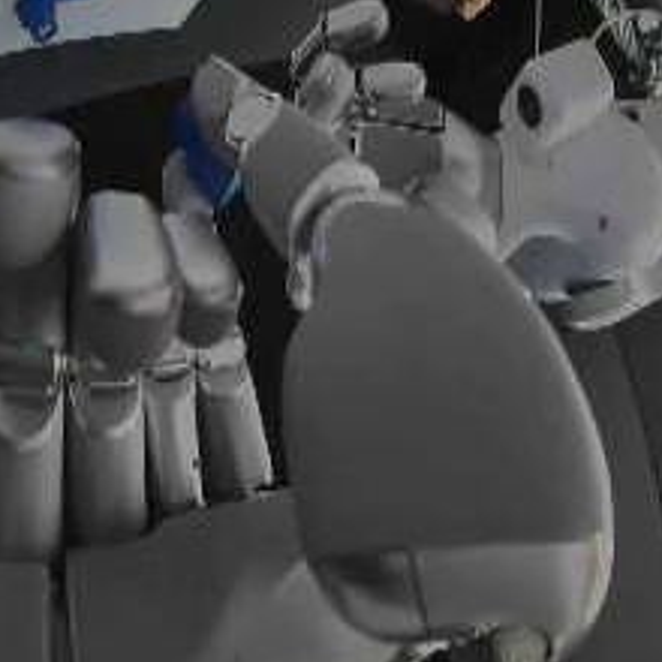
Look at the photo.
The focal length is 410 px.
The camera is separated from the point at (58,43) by 204 millimetres.
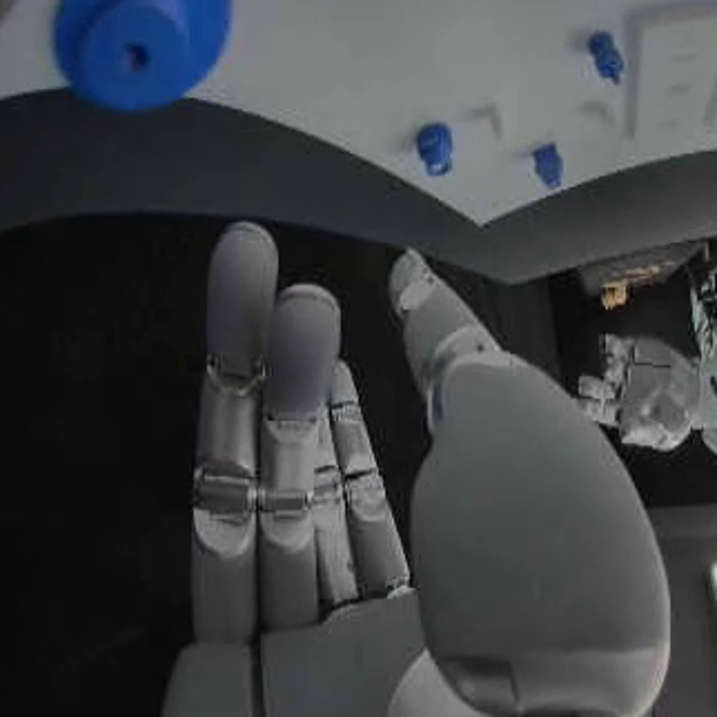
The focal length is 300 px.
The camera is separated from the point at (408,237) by 336 millimetres.
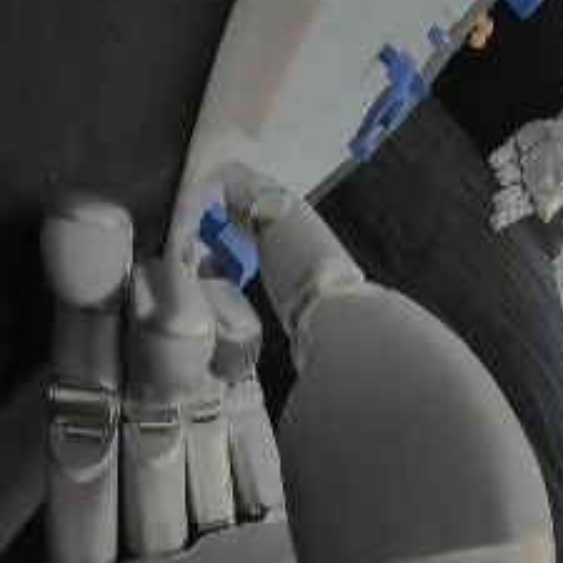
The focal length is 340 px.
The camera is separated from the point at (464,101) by 2362 millimetres.
